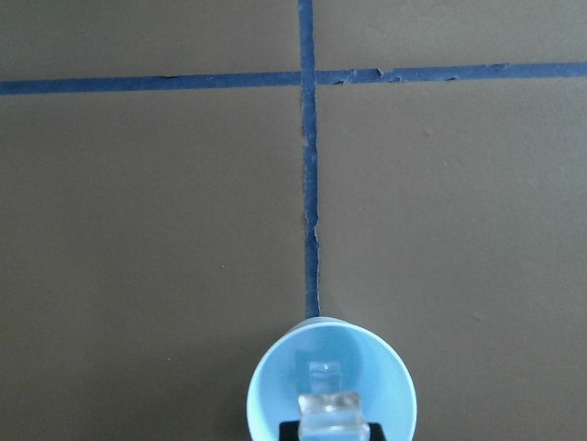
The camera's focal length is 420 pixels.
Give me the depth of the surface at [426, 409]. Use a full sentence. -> Seen from the camera, the surface at [426, 409] lies at a depth of 27.3 centimeters.
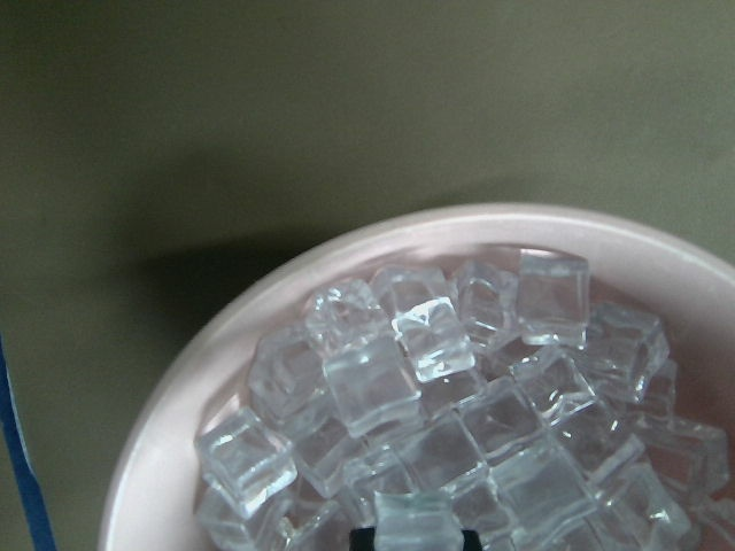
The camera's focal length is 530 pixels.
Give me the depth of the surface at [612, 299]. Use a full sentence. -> Seen from the camera, the surface at [612, 299] lies at a depth of 17.0 centimeters.
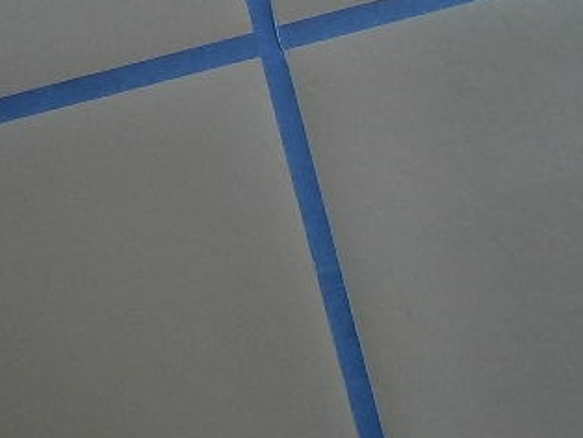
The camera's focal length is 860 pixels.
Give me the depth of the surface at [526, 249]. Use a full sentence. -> Seen from the camera, the surface at [526, 249] lies at a depth of 34.3 centimeters.
